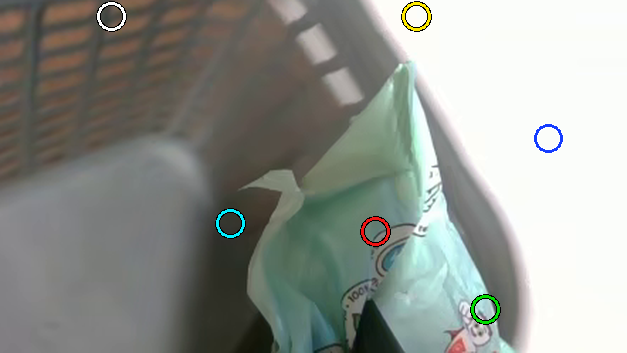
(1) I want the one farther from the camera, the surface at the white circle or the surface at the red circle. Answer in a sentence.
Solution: Given the surface at the white circle and the surface at the red circle, the farther one from the lens is the surface at the white circle.
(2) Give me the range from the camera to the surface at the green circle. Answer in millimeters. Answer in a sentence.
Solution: The surface at the green circle has a depth from the camera of 95 mm.
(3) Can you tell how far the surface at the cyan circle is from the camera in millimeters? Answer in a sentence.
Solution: The scene depth at the surface at the cyan circle is 465 mm.
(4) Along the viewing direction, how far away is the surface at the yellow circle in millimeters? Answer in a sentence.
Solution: From the viewpoint of this photo, the surface at the yellow circle is 533 mm away.
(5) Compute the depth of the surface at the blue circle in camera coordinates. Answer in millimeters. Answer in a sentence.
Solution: The surface at the blue circle lies at roughly 501 mm from the camera.
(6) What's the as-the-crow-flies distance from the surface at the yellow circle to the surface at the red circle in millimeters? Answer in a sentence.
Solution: The real-world distance between the surface at the yellow circle and the surface at the red circle is approximately 506 mm.
